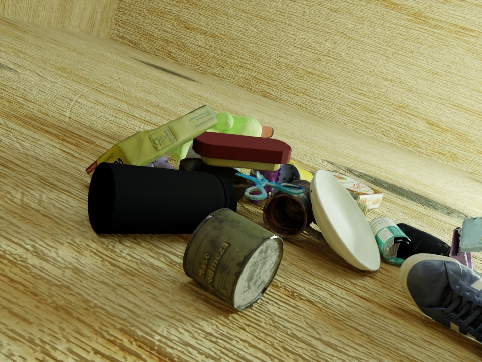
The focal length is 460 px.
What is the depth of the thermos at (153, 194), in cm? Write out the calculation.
Opposite edges: (88, 197), (236, 197)
Actual size across the line of sight ≈ 19.9 cm
Size in pixels = 236 − 88 = 148 px
Distance from the camera = focal length × actual size / size in pixels = 460 × 19.9 / 148 = 61.9 cm
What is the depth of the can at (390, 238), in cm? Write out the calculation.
Opposite edges: (370, 221), (405, 259)
Actual size across the line of sight ≈ 9.1 cm
Size in pixels = √((405 − 370)² + (259 − 221)²) = 52 px
Distance from the camera = focal length × actual size / size in pixels = 460 × 9.1 / 52 = 80.5 cm
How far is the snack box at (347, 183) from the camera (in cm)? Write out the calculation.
Opposite edges: (318, 170), (380, 203)
Actual size across the line of sight ≈ 16.9 cm
Size in pixels = √((380 − 318)² + (203 − 170)²) = 70 px
Distance from the camera = focal length × actual size / size in pixels = 460 × 16.9 / 70 = 111.1 cm
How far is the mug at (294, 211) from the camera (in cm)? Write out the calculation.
Opposite edges: (271, 195), (326, 242)
Actual size across the line of sight ≈ 12.1 cm
Size in pixels = √((326 − 271)² + (242 − 195)²) = 72 px
Distance from the camera = focal length × actual size / size in pixels = 460 × 12.1 / 72 = 77.3 cm
